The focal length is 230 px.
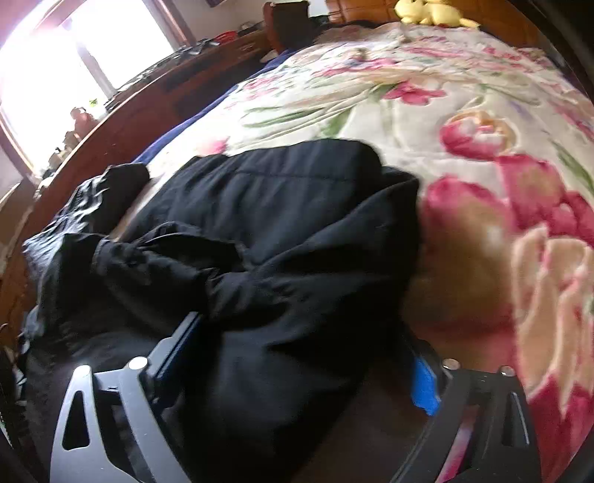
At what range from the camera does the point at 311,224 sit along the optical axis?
109mm

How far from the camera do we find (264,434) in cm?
6.5

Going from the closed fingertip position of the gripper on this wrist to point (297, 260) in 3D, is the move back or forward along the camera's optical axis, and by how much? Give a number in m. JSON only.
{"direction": "back", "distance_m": 0.031}

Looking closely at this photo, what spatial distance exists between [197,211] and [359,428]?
6.52 inches

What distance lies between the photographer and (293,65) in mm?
539

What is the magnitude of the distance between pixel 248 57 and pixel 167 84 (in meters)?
0.56

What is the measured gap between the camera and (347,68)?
35.9cm

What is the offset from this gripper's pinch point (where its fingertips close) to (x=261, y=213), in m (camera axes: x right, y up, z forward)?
(-0.021, 0.058, 0.000)

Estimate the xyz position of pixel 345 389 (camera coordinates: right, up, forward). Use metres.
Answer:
(0.020, -0.056, 0.080)

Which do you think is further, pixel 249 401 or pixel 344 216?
pixel 344 216

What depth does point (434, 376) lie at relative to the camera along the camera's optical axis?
61 millimetres

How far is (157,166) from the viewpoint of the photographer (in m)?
0.42

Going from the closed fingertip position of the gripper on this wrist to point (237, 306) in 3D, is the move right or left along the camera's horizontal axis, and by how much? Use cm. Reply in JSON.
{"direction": "left", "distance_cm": 2.8}

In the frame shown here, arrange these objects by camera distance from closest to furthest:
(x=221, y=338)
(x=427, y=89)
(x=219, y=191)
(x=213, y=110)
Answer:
(x=221, y=338)
(x=219, y=191)
(x=427, y=89)
(x=213, y=110)

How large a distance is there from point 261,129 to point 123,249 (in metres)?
0.28

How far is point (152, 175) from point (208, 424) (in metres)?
0.48

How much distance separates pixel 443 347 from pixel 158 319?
162mm

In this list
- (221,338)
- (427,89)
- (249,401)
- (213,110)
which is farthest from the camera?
(213,110)

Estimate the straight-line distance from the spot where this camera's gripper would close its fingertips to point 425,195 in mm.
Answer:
118

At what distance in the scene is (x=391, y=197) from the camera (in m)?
0.10

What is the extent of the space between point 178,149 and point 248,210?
16.74 inches

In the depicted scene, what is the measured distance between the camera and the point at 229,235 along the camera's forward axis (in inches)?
5.28

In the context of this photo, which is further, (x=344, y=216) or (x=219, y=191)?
(x=219, y=191)

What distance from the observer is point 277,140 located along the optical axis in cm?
27.9

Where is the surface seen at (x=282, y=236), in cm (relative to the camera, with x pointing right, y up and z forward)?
(-0.7, 0.8, 11.4)

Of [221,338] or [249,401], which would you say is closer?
[249,401]

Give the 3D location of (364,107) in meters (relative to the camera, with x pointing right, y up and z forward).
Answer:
(0.088, 0.186, 0.248)
